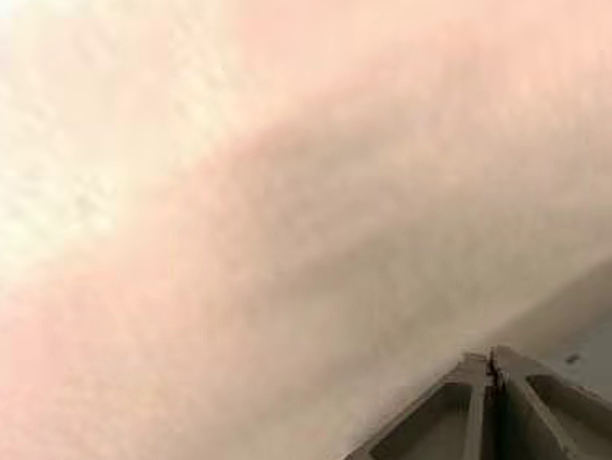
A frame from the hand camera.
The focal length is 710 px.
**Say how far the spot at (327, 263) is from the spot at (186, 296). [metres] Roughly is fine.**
0.04

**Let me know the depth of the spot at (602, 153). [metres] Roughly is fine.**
0.18

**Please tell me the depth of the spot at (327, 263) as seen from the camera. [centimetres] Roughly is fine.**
19

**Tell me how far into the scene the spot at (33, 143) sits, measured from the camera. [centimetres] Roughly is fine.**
19

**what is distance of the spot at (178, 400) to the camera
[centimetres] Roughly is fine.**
21

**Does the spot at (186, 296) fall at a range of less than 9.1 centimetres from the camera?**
no

